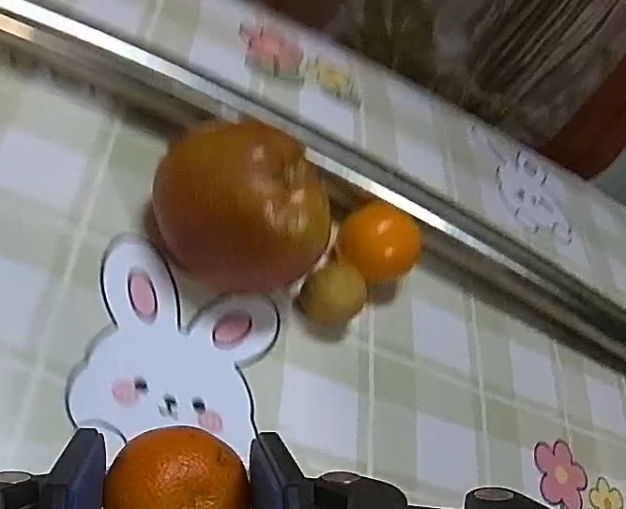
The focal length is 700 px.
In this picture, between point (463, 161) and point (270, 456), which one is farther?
point (463, 161)

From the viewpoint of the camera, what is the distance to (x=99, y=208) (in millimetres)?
251

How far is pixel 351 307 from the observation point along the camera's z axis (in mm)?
271

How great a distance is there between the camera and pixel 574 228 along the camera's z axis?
1.525 feet

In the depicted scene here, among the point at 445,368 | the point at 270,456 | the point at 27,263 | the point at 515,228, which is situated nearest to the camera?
the point at 270,456

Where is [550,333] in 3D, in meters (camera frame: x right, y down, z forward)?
(0.131, 0.042, 0.368)

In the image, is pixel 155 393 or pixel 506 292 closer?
pixel 155 393

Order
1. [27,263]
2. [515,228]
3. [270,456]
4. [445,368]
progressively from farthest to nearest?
[515,228], [445,368], [27,263], [270,456]

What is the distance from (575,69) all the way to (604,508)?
0.478 m

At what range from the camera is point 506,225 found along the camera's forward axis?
41.0cm

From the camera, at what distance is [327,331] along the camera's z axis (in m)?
0.279

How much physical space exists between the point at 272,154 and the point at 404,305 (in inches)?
4.34

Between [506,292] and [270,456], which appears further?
[506,292]

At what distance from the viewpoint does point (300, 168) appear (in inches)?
9.52

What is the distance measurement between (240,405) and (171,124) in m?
0.128

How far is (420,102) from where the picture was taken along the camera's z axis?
0.446 meters

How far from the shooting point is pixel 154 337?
234mm

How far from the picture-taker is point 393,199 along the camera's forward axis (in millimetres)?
310

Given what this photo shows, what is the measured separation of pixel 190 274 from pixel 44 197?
61 millimetres

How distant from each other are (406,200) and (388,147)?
81 mm

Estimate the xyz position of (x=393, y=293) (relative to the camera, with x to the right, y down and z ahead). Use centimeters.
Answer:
(3.6, 1.7, 31.4)

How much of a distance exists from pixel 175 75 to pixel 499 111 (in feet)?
1.618

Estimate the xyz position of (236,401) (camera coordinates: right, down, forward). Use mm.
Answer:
(-26, 50, 238)
